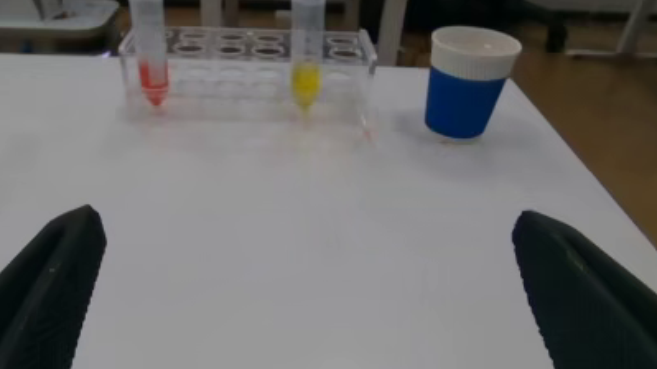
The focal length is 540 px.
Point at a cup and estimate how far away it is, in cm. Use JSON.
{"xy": [473, 51], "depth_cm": 45.6}
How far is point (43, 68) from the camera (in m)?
0.64
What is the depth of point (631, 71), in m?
2.67
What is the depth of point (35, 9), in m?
2.07
